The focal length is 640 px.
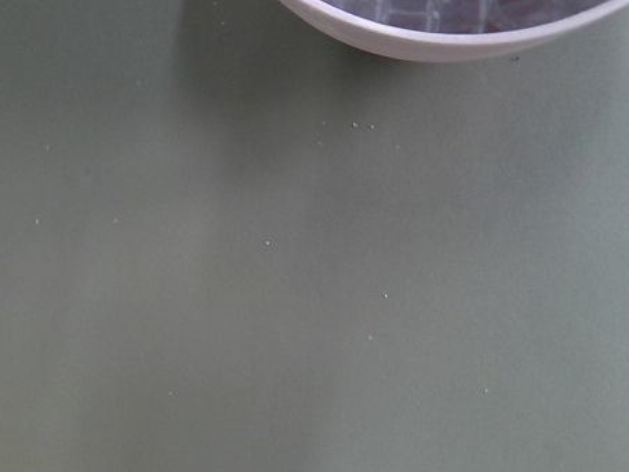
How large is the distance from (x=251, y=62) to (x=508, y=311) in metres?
0.166

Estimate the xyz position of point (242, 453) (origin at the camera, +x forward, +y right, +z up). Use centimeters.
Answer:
(29.1, -3.3, -9.9)

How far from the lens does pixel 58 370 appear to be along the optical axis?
0.296m

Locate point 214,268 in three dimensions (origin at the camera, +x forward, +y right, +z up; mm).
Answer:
(298, -47, -15)

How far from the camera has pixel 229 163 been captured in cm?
30.1

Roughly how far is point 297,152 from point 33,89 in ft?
0.436

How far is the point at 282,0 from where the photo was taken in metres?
0.227

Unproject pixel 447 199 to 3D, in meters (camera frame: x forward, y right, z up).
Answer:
(0.297, 0.061, 0.017)

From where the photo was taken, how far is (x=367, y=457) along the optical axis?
0.289 meters

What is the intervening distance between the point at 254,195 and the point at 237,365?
0.079 m

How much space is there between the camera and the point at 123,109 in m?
0.304

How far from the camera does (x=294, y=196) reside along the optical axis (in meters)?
0.299

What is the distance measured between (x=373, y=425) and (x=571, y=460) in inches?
3.47

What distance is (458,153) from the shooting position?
11.73 inches

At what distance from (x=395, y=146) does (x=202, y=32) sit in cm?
10.8

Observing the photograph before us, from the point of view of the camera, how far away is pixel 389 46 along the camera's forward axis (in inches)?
8.74

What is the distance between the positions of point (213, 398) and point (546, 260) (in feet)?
0.541

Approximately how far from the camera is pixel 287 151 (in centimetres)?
30.1
